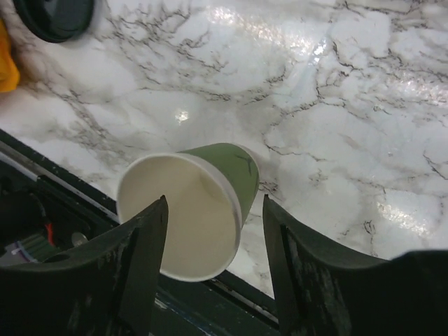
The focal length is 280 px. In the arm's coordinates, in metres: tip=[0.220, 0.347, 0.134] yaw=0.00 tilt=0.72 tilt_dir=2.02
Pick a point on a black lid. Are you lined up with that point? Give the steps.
Black lid: pixel (57, 21)
Where the gripper would land if lowered vertically: (229, 193)
Error right in the picture ≈ -0.227 m
Error up in the picture ≈ 0.143 m
Picture right, in the arm's axes = (cos(yaw), sin(yaw)) = (cos(0.00), sin(0.00)) = (1.000, 0.000)
Picture up, in the arm's axes = (-sin(yaw), cos(yaw)) = (0.000, 1.000)
Move = error right * picture right + error up * picture up = -0.227 * (1.000, 0.000) + 0.143 * (0.000, 1.000) = (-0.227, 0.143) m
Target = tip + move = (0.220, 0.347) + (-0.227, 0.143) = (-0.007, 0.490) m
Distance to move = sqrt((-0.227)^2 + 0.143^2) = 0.268 m
Lined up (within 0.02 m)? 0.268 >= 0.02, so no
